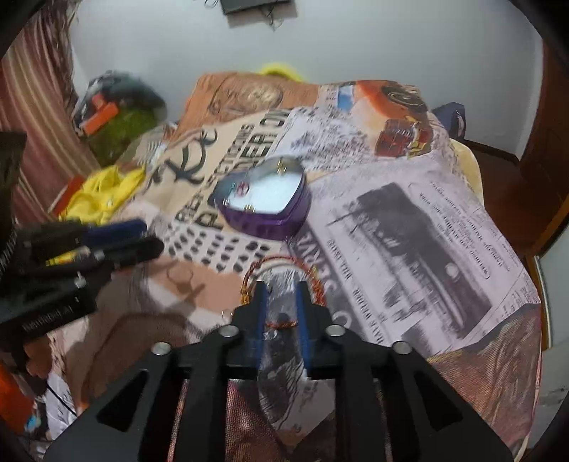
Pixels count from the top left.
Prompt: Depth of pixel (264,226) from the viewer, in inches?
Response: 7.7 in.

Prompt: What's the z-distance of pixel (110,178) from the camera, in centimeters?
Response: 53.4 cm.

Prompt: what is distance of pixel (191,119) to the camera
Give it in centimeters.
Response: 53.5 cm.

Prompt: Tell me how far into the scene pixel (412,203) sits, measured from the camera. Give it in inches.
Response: 7.7 in.

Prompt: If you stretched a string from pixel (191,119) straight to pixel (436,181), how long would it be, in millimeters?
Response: 607 mm.

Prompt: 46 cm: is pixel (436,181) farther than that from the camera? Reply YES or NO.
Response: NO.

